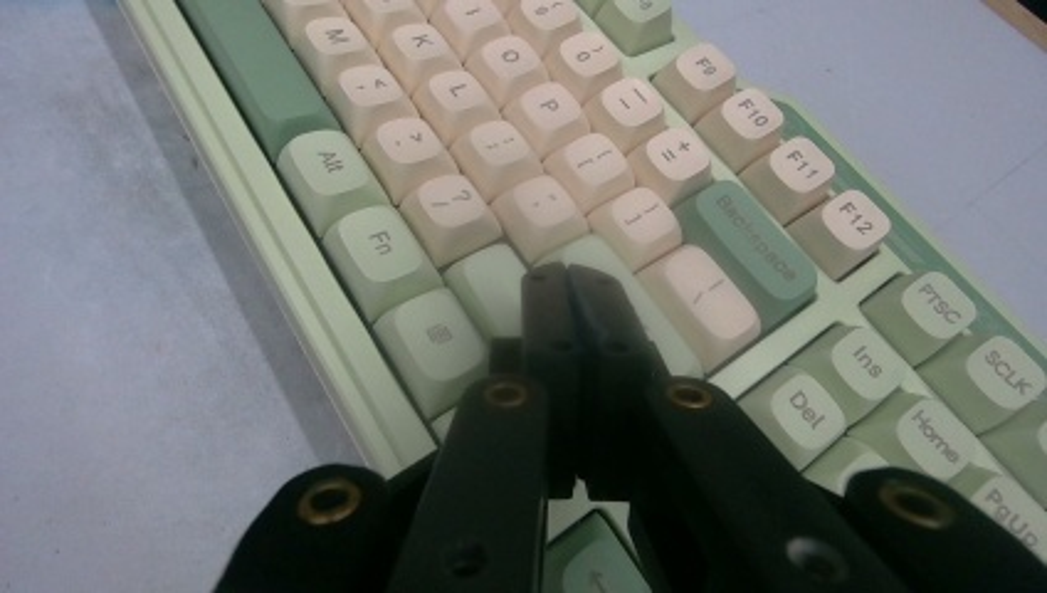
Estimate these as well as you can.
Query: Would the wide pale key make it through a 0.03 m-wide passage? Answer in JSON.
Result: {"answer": true}
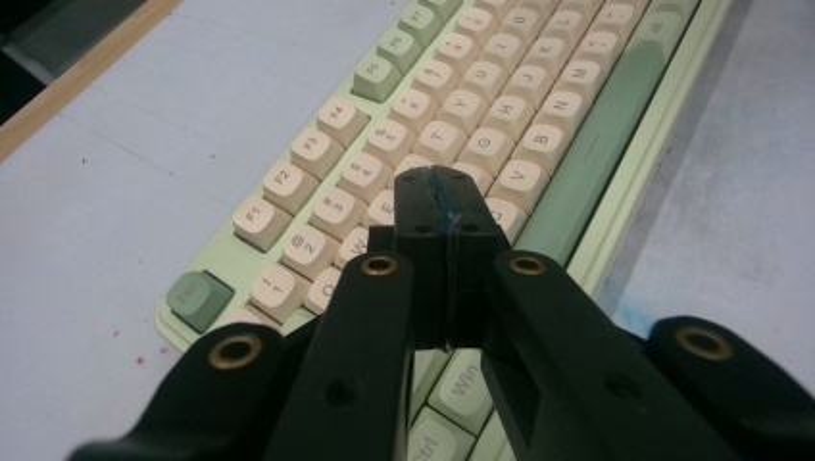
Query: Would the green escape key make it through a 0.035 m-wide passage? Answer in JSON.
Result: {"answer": true}
